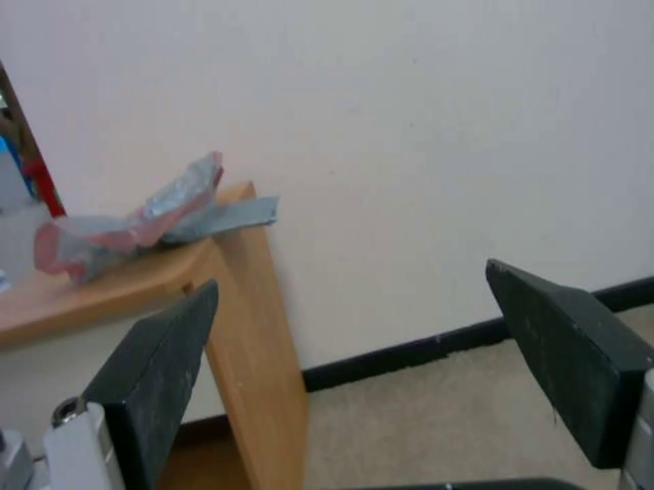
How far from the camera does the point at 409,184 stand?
29.72 inches

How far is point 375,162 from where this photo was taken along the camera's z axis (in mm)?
736

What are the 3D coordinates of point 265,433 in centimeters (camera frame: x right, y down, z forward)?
(-10.4, 23.3, 53.7)

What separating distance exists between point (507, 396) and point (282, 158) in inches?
25.44

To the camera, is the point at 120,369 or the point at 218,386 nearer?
the point at 120,369

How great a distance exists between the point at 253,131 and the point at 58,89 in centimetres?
39.3

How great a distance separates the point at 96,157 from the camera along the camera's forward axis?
70.2 cm

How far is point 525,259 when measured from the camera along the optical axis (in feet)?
2.721

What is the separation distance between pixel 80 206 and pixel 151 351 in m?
0.831

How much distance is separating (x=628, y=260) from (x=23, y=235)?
1700mm

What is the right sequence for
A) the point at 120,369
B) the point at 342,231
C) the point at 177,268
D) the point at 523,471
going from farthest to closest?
the point at 342,231 → the point at 523,471 → the point at 177,268 → the point at 120,369

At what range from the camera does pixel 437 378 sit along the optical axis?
0.827 m

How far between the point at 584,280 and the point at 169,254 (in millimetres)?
978

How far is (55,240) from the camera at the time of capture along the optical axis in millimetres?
414

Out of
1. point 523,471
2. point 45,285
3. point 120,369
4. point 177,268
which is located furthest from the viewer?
point 523,471

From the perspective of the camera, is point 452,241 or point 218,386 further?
point 452,241

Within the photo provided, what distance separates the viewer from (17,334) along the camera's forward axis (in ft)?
1.374

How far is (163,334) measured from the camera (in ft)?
0.292

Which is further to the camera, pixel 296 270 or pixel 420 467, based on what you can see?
pixel 296 270

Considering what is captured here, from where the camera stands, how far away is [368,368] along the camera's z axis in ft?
2.918

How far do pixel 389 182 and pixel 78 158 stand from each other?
0.678 meters

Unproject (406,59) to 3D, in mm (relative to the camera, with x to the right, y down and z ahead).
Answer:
(158, -283, 674)

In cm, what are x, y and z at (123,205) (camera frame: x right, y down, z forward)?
(-46.0, -6.4, 73.5)
